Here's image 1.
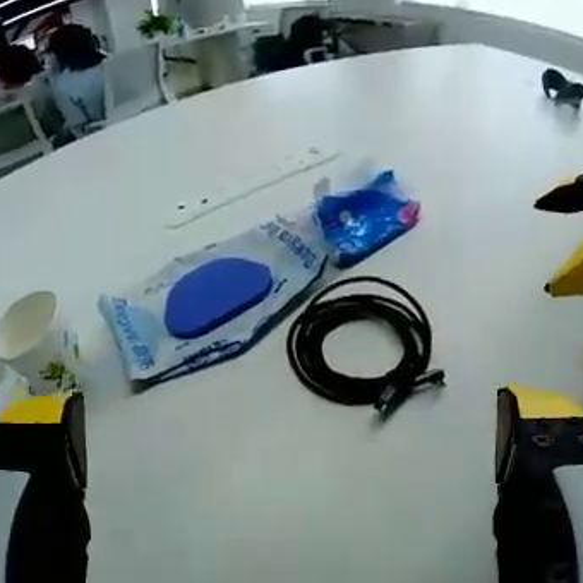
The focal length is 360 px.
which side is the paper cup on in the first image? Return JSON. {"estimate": "left"}
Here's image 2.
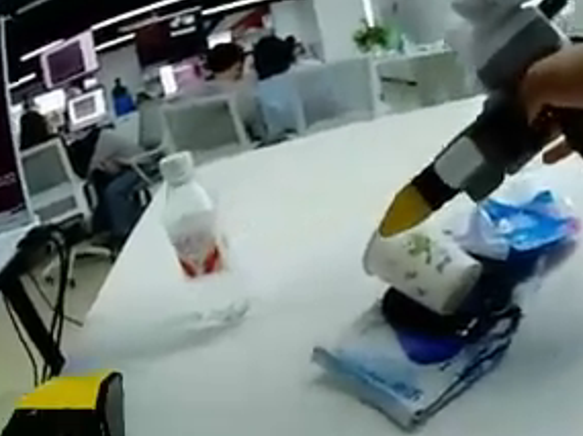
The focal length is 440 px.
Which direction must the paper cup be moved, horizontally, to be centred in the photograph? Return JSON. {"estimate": "left"}
